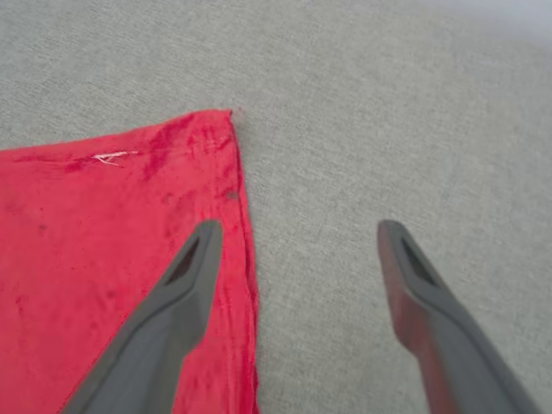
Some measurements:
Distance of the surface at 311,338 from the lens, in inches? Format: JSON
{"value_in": 8.5}
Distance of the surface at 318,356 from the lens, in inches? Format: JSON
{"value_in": 8.4}
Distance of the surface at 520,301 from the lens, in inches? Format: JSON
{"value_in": 9.1}
